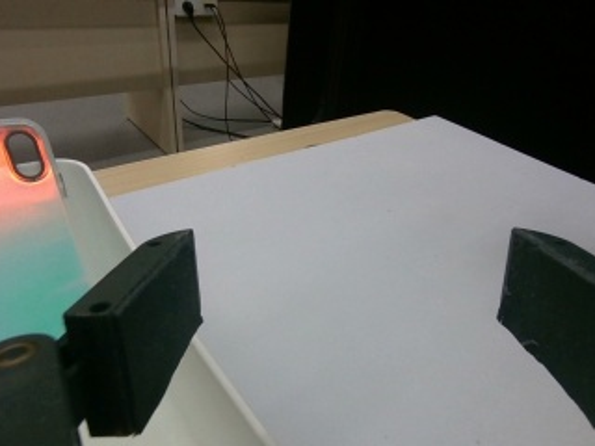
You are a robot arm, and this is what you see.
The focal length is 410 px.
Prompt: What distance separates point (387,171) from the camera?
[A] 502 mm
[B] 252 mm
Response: A

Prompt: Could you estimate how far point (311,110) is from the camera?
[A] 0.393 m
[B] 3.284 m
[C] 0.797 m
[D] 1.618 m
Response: D

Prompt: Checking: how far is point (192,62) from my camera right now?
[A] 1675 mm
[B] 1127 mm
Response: A

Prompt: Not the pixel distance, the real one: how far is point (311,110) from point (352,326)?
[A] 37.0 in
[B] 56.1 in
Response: B

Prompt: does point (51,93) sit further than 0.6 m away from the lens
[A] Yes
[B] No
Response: A

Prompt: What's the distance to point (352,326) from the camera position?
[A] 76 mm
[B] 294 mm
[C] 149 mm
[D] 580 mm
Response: B

